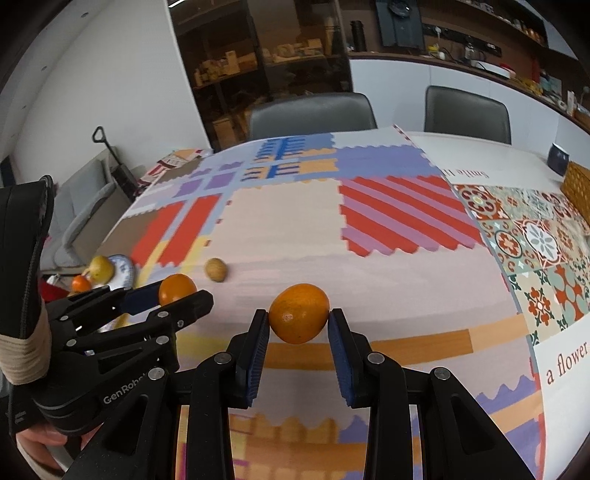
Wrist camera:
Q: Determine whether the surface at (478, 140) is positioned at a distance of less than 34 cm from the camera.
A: No
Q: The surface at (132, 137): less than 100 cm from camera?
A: No
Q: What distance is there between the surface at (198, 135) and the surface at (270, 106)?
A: Roughly 113.8 cm.
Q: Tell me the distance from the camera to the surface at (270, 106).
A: The surface at (270, 106) sits about 56.2 cm away.
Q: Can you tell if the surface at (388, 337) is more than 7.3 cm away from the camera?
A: Yes
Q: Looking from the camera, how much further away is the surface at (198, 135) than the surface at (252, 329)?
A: 129.2 cm, approximately.
